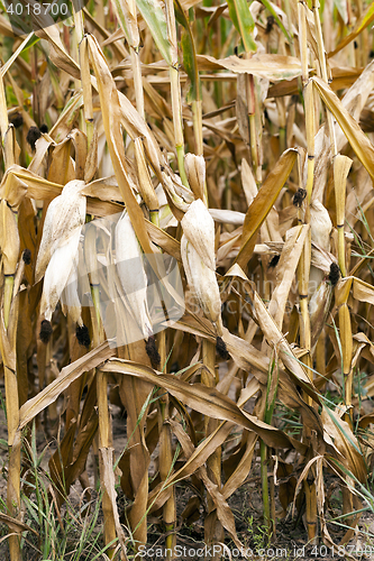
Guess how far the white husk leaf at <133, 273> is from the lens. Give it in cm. 126 cm
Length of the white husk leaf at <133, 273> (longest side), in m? 0.23 m
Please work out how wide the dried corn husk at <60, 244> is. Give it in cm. 7 cm
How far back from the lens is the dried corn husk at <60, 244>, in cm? 125 cm
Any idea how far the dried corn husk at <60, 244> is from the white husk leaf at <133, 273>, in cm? 14 cm
